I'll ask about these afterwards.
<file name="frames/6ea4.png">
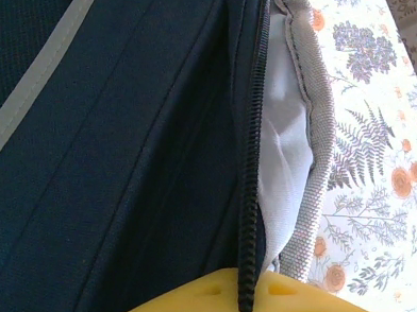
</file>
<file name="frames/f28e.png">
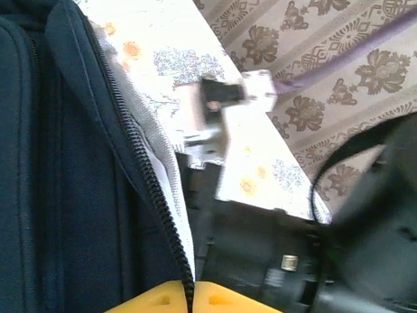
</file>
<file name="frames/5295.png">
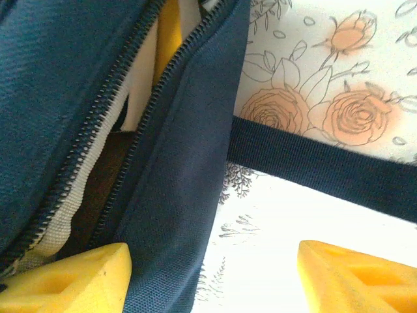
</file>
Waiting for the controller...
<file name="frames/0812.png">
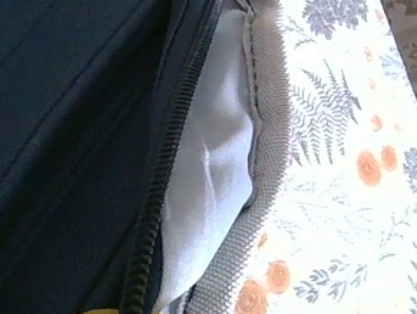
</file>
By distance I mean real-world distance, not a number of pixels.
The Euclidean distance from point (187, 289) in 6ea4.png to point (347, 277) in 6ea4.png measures 41.0 centimetres.
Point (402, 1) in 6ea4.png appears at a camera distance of 64.4 centimetres.
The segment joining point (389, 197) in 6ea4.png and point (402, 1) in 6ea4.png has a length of 34.5 centimetres.
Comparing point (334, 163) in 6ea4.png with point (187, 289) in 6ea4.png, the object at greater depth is point (334, 163) in 6ea4.png.
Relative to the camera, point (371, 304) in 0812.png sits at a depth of 55.8 centimetres.
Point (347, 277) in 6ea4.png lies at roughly 44.7 centimetres from the camera.
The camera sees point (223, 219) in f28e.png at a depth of 16.9 centimetres.
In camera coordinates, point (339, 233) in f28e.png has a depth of 14.7 centimetres.
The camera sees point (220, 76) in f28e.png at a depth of 54.8 centimetres.
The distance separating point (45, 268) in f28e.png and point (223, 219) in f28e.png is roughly 8.1 centimetres.
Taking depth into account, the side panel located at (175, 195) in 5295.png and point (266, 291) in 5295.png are 8.7 centimetres apart.
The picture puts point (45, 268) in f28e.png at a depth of 13.4 centimetres.
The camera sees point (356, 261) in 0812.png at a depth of 55.5 centimetres.
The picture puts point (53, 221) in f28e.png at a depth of 14.2 centimetres.
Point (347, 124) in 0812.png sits 59.1 centimetres from the camera.
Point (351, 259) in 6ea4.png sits 45.6 centimetres from the camera.
